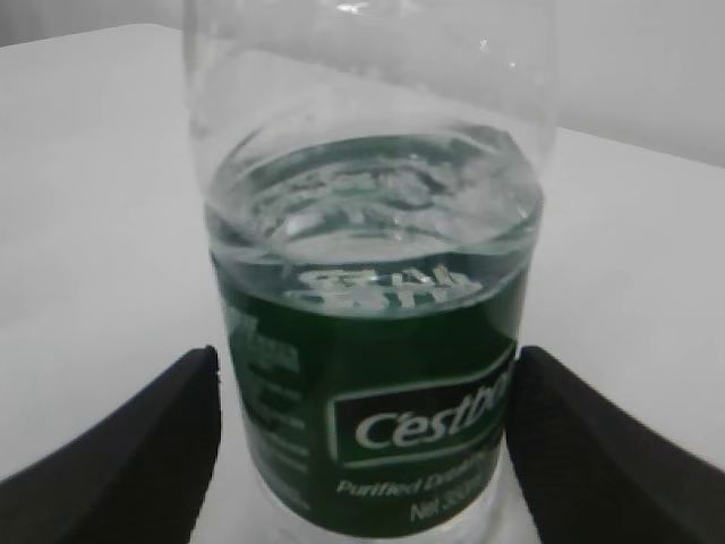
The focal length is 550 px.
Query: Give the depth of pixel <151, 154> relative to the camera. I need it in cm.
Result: approximately 36 centimeters
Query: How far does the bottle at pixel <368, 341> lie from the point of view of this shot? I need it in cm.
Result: approximately 8 centimeters
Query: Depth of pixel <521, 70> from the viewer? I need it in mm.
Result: approximately 379 millimeters
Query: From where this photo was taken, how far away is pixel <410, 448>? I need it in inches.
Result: approximately 4 inches
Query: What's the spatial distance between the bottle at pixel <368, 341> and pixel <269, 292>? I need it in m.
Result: approximately 0.02 meters
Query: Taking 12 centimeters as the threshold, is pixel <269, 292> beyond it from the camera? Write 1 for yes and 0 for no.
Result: 0
